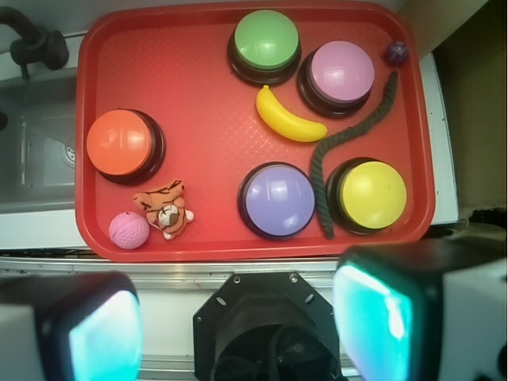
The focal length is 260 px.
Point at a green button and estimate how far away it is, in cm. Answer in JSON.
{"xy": [265, 39], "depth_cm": 27.3}
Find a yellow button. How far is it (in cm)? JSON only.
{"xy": [371, 193], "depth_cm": 26.8}
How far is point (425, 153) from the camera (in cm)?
28.6
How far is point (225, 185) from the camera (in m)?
0.296
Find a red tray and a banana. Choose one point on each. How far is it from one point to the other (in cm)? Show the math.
Red tray: at (198, 79), depth ≈ 30.6 cm
Banana: at (287, 118), depth ≈ 28.3 cm
Gap across the image ≈ 11.4 cm
Depth gap = 30.6 − 28.3 = 2.3 cm
Straight-line distance = √(gap across the image² + depth gap²) = √(11.4² + 2.3²) = 11.6 cm
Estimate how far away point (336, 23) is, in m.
0.312
